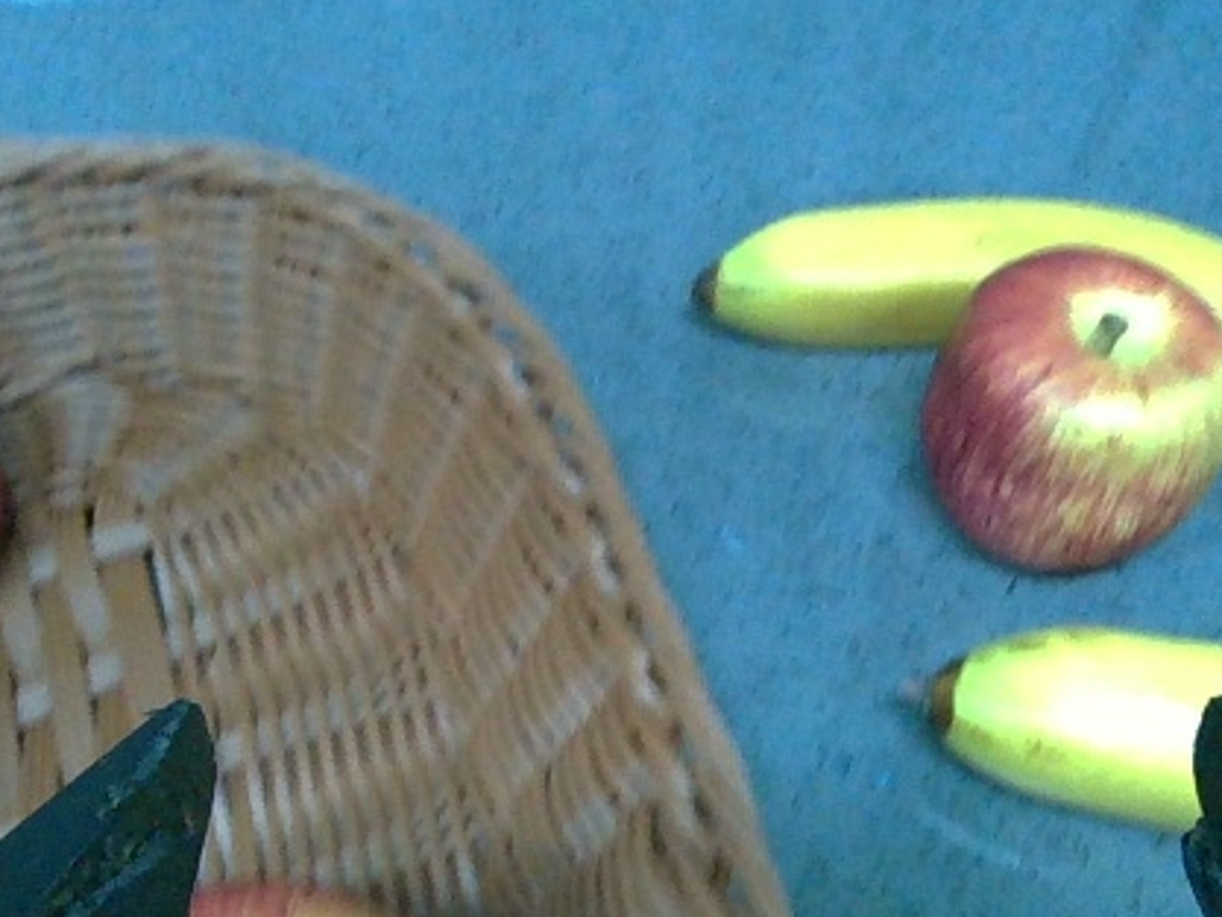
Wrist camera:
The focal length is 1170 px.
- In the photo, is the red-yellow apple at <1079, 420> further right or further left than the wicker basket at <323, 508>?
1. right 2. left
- 1
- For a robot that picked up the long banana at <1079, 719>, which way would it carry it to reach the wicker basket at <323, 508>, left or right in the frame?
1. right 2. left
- 2
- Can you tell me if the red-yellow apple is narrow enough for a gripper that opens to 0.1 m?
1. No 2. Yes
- 2
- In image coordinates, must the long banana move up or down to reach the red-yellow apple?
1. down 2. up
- 2
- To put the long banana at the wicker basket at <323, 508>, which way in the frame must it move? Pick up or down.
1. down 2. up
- 2
